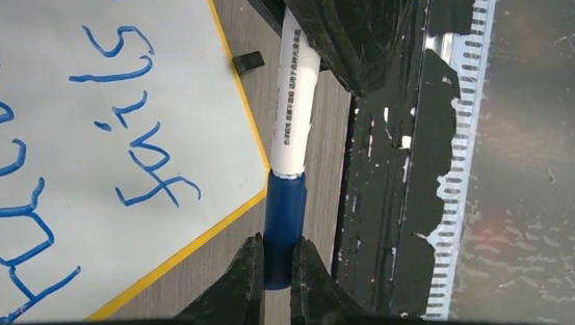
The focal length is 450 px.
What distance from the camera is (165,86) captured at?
30.6cm

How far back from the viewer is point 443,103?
17.30 inches

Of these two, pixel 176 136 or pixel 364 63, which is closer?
pixel 364 63

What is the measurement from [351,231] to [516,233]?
0.181 m

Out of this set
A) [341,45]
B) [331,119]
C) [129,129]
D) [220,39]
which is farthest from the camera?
[331,119]

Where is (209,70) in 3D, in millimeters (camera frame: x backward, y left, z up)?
(-351, 60, 71)

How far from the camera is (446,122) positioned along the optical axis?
44.1 cm

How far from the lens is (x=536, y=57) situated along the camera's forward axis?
453 mm

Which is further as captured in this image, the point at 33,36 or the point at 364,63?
the point at 33,36

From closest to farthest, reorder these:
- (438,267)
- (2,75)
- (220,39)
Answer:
(2,75)
(220,39)
(438,267)

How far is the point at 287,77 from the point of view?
11.5cm

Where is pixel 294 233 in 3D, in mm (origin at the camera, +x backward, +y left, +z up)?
(-136, -2, -22)

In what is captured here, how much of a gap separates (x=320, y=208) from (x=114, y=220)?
0.725 ft

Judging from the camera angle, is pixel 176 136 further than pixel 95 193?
Yes

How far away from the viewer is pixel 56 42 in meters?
0.243

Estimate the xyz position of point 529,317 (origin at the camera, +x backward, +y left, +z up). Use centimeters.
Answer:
(-48.4, -26.7, -17.1)

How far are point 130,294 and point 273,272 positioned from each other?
17.2 centimetres

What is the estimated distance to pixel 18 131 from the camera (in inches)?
8.43

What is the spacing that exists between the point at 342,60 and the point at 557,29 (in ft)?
1.451

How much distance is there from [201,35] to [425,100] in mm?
220

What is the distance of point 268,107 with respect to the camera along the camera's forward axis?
41.0 cm

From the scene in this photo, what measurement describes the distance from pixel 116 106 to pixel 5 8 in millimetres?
72

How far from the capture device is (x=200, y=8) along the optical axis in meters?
0.356
